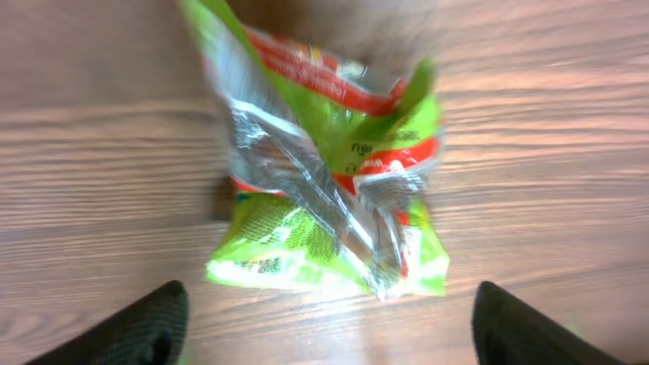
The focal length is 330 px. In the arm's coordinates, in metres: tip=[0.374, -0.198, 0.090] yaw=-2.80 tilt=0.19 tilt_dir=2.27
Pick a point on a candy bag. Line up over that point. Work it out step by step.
Candy bag: at (337, 128)
Where the gripper would land: (316, 197)
Offset right in the picture ~ 0.010 m
Offset up in the picture ~ 0.018 m
Picture right, in the arm's axes = (cos(yaw), sin(yaw)) = (cos(-2.80), sin(-2.80)) = (-0.942, -0.335)
Picture up, in the arm's axes = (-sin(yaw), cos(yaw)) = (0.335, -0.942)
Move = offset right * picture right + offset up * picture up = 0.010 * (-0.942, -0.335) + 0.018 * (0.335, -0.942) = (-0.003, -0.020) m
Target = tip + move = (0.374, -0.198) + (-0.003, -0.020) = (0.371, -0.218) m
Length of the move = sqrt((-0.003)**2 + (-0.020)**2) = 0.02022 m
Lined up to begin with (within 0.02 m)? 0.02022 >= 0.02, so no
